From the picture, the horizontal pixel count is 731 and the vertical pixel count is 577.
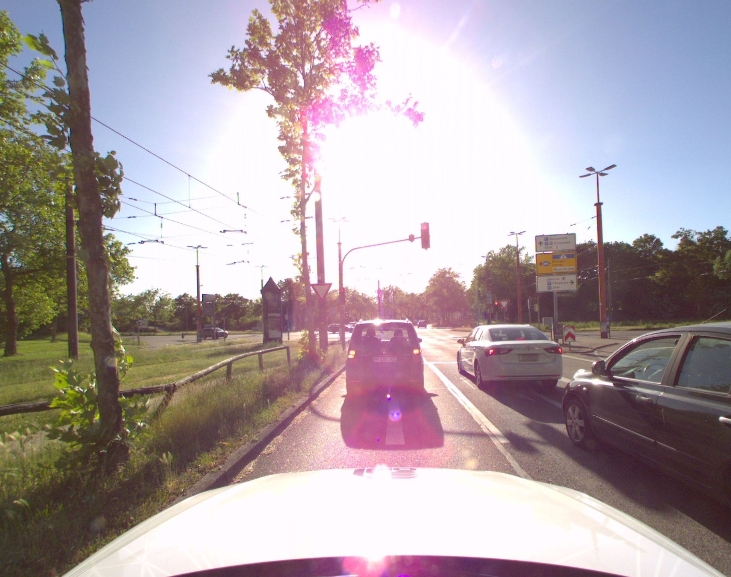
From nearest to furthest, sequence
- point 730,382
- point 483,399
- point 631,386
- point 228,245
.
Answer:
point 730,382, point 631,386, point 483,399, point 228,245

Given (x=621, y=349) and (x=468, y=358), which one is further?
(x=468, y=358)

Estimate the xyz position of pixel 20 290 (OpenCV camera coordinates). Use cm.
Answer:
(-2525, 25, 2946)

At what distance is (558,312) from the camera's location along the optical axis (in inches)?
2713

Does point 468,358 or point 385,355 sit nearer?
point 385,355

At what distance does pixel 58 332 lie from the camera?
184 ft

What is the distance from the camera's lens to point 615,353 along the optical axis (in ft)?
13.3

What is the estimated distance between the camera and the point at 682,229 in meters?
62.4

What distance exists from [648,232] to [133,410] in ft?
271

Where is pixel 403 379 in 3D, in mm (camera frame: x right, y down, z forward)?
(801, 1872, 7892)

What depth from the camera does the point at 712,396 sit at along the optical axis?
2.74 metres

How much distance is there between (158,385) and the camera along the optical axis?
5.32 meters

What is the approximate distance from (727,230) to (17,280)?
89.4 metres

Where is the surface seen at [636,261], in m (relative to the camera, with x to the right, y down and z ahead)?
(41.22, -4.02, 57.95)

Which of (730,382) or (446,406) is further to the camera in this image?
(446,406)

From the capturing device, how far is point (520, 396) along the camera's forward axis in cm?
756

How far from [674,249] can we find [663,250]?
325cm

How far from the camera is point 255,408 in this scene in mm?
5763

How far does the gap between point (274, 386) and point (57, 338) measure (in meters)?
57.9

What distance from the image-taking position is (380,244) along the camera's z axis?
18.0m

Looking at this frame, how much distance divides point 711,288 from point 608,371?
7364 cm

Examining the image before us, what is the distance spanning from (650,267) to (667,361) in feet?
228

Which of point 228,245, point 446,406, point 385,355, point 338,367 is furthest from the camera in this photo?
point 228,245
